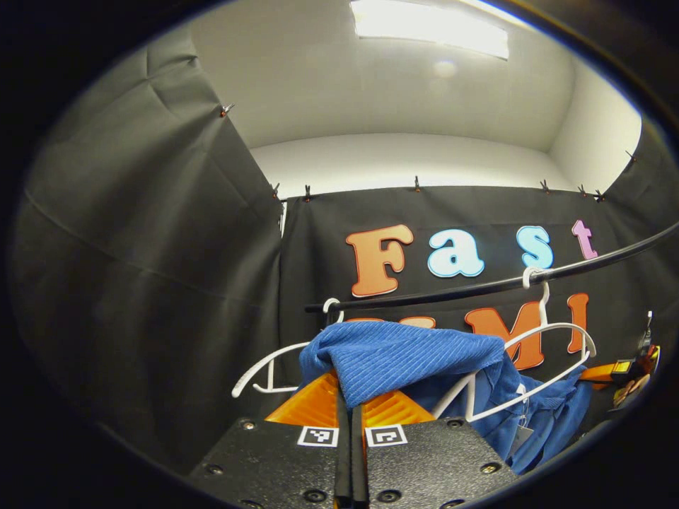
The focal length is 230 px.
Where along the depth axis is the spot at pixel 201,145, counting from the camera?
0.48m.
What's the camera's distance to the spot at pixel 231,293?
0.61m.
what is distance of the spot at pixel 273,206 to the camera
0.97m.
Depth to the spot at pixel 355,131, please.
2.01m.
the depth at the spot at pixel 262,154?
1.94m.
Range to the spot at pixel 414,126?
1.90m.
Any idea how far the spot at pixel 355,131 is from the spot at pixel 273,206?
1.65m.
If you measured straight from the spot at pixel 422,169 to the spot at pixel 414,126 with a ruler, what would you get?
0.81m.
